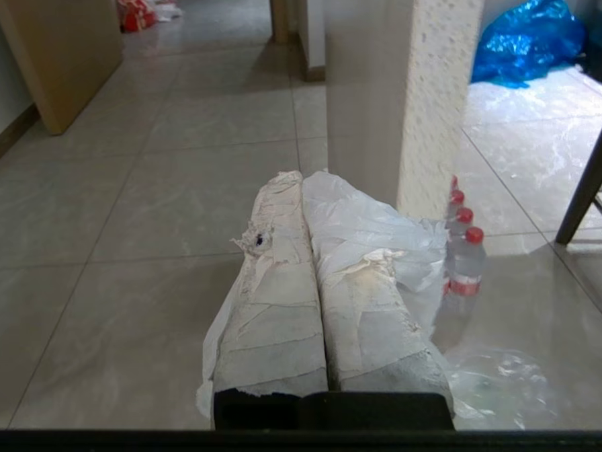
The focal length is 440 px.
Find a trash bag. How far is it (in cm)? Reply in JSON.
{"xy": [531, 42], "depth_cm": 186.5}
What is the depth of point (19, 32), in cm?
162.2
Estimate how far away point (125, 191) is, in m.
1.482
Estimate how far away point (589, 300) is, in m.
0.954
